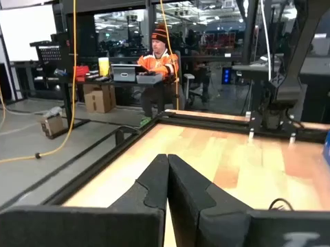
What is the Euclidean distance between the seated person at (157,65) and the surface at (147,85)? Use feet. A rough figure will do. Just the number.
2

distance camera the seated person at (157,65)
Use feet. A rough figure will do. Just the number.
9

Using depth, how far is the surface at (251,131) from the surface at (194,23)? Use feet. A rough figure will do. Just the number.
10

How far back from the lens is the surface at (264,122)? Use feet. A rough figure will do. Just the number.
2

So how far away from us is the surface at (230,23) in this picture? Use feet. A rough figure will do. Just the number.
11

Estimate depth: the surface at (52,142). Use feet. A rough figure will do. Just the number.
8

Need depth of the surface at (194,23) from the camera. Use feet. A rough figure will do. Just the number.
11

